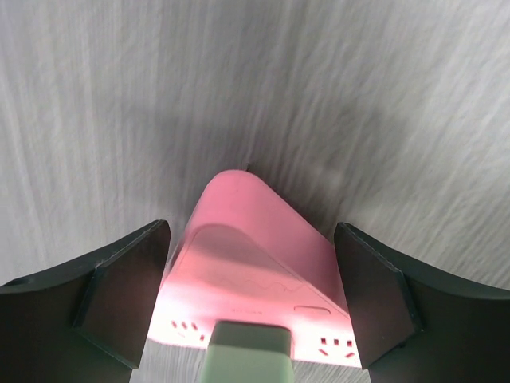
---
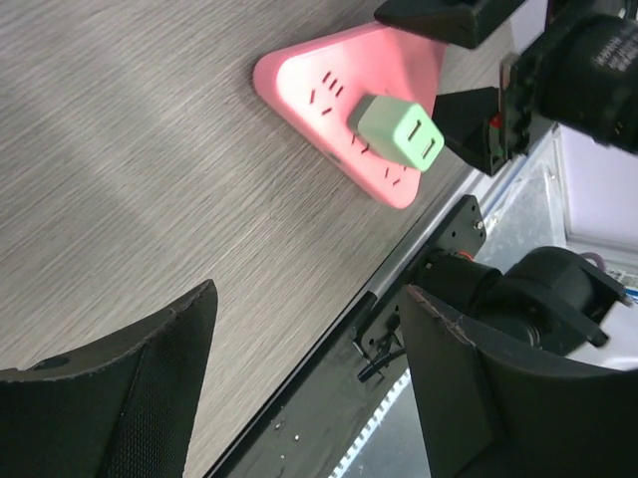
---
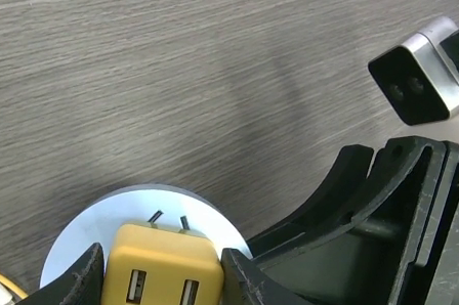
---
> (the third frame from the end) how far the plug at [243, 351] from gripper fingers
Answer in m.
0.058 metres
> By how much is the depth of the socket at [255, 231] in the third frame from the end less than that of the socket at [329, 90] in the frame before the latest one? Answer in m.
0.108 metres
